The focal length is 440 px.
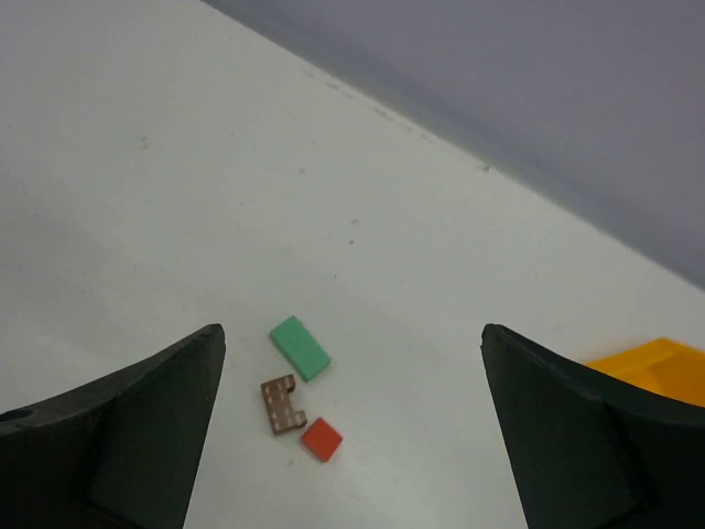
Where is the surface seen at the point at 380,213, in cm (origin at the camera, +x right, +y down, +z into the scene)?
(2.1, -6.5, 48.3)

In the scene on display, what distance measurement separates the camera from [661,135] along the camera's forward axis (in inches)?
18.78

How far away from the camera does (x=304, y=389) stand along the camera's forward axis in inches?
15.67

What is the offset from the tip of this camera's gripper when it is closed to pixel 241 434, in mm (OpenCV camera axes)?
(-101, 122, 220)

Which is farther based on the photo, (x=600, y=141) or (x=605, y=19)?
(x=600, y=141)

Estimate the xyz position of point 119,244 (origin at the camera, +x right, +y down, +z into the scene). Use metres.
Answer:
(-0.234, -0.026, 0.417)

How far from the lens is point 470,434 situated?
0.407 meters

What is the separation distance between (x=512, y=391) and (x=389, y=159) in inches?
16.91

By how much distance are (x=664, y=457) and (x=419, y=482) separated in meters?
0.359

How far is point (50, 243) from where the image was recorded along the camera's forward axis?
0.405 metres

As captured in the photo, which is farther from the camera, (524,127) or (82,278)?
(524,127)

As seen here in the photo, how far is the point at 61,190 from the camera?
16.91 inches

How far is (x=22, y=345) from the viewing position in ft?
1.196

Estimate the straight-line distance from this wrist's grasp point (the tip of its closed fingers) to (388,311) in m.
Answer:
0.291

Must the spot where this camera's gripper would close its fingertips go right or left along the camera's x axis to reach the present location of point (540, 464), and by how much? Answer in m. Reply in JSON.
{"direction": "right", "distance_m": 0.044}

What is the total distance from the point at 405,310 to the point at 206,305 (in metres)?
0.194

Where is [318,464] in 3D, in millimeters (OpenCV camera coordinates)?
(-37, 167, 373)

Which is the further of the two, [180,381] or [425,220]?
[425,220]

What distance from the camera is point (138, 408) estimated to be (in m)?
0.088

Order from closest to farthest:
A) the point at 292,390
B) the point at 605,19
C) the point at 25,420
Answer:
the point at 25,420 → the point at 292,390 → the point at 605,19

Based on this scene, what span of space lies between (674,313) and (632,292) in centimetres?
5.4

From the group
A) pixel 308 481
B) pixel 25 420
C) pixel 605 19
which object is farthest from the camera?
pixel 605 19

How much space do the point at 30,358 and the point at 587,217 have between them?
1.974 feet

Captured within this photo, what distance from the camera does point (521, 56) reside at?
0.486 metres

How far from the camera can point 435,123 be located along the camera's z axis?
0.553m

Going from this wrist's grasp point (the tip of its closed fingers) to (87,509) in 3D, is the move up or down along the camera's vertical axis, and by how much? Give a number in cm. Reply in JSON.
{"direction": "down", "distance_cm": 2.2}

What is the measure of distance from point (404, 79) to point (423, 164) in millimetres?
135
